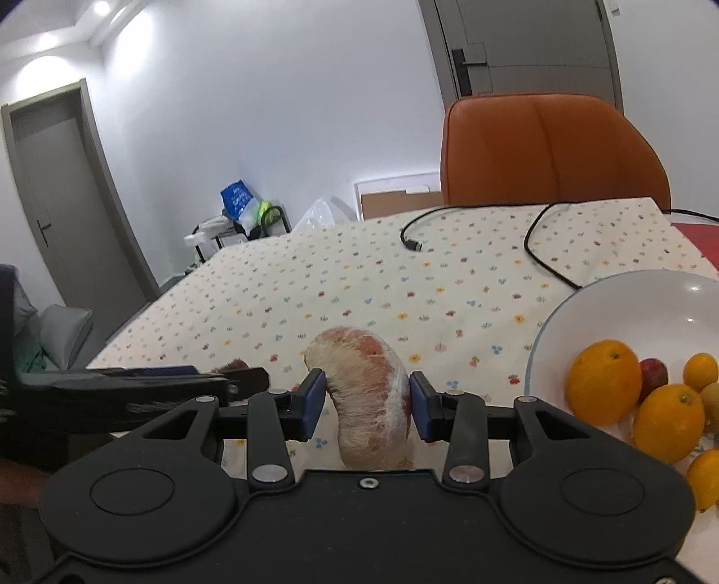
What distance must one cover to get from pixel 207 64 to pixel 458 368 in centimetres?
212.8

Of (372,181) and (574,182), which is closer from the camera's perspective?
(574,182)

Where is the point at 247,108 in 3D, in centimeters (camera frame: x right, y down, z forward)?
(-67.7, -104.3, 156.0)

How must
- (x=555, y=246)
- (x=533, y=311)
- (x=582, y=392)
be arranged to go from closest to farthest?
(x=582, y=392)
(x=533, y=311)
(x=555, y=246)

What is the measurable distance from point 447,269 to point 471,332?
94 millimetres

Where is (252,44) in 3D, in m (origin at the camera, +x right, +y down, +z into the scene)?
(-0.624, -1.350, 1.336)

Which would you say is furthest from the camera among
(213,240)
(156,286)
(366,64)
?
(156,286)

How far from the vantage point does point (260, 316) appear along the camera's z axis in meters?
0.31

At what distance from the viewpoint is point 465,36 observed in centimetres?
109.3

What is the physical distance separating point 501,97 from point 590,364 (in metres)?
0.55

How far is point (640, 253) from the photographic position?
0.25 metres

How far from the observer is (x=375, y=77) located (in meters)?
1.33

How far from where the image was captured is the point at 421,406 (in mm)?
106

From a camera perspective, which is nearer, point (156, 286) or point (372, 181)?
point (372, 181)

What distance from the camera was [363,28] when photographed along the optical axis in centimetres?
119.5

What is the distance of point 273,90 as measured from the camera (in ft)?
4.82

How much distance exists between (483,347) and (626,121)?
58.8 cm

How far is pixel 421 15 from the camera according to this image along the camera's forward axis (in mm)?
1085

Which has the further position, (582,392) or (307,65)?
(307,65)

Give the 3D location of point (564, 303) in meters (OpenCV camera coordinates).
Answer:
(0.110, 0.003, 0.167)

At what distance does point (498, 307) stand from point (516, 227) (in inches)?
6.07

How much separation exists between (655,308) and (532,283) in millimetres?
109

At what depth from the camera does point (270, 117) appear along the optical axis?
1562mm
